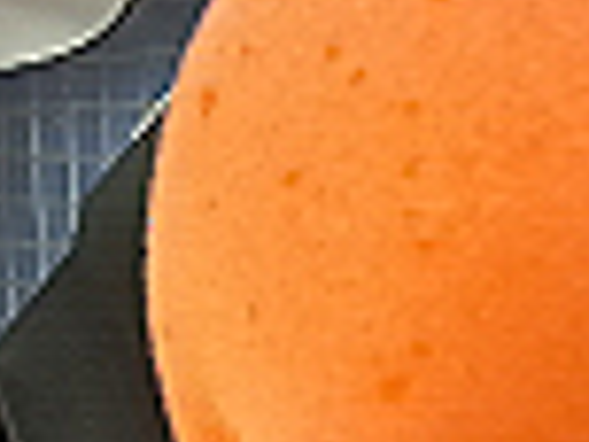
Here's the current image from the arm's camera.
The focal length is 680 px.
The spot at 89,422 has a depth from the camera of 45.8 cm.
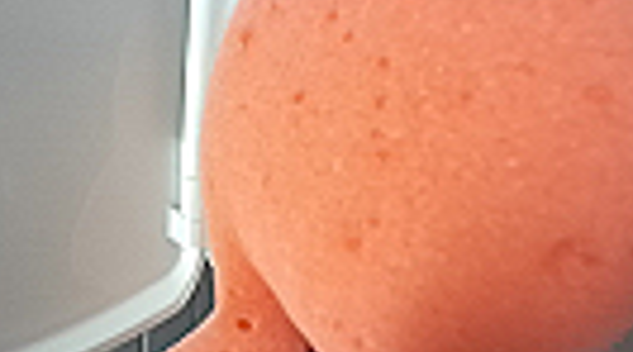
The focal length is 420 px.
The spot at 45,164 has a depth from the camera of 20.1 cm.
